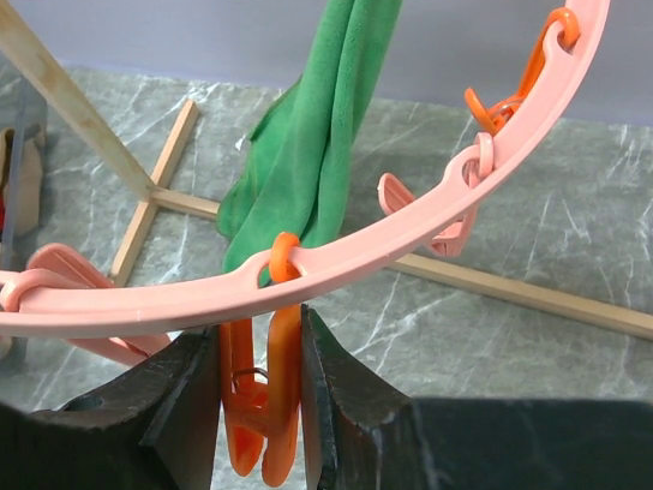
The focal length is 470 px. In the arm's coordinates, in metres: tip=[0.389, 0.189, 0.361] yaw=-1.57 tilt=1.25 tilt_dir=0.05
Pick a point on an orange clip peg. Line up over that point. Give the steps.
Orange clip peg: pixel (269, 406)
Going straight down, the gripper lands at: (261, 317)
Error right in the image ≈ 0.004 m
Error up in the image ≈ -0.027 m
Image right, in the arm's axes = (cos(yaw), sin(yaw)) = (cos(-1.57), sin(-1.57)) = (0.001, -1.000)
Image up, in the arm's axes = (-sin(yaw), cos(yaw)) = (1.000, 0.001)
Move = error right × image right + error up × image up = 0.004 × (0.001, -1.000) + (-0.027) × (1.000, 0.001) = (-0.027, -0.004) m
New position = tip + move = (0.389, 0.189) + (-0.027, -0.004) = (0.362, 0.185) m
Length of the move = √((-0.027)² + (-0.004)²) = 0.027 m
Lined up before the move (within 0.02 m)? 0.027 ≥ 0.02, so no
